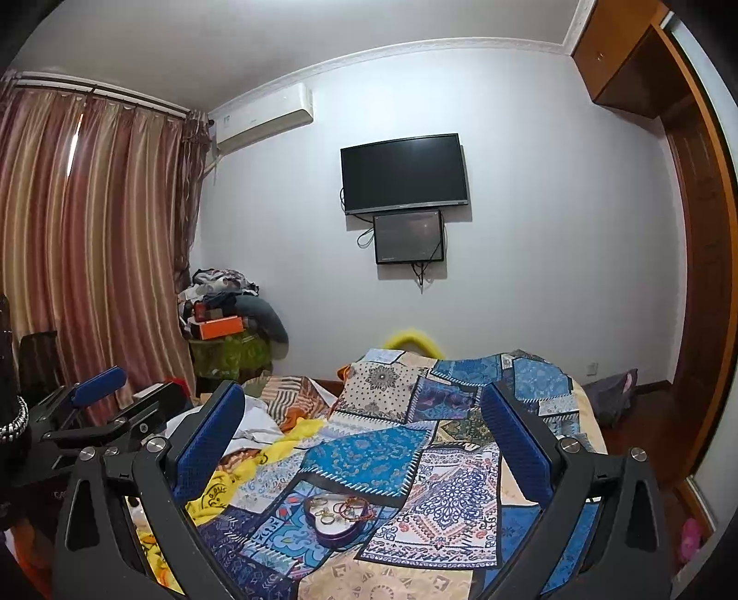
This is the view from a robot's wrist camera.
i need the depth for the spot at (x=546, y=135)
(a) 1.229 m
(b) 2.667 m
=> a
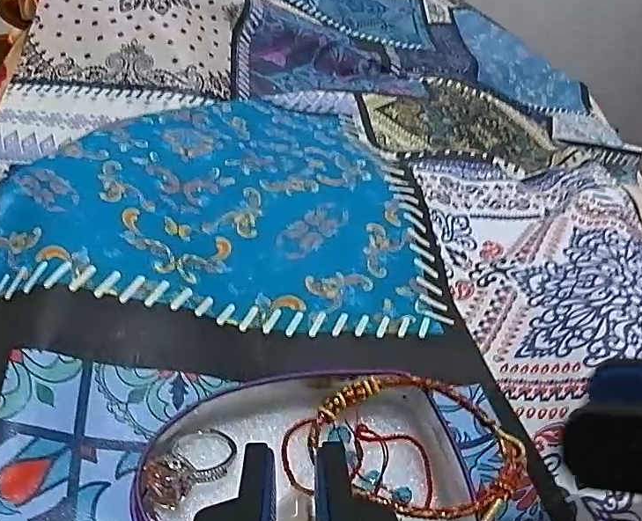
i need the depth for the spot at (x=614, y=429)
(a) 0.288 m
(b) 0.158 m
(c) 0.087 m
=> c
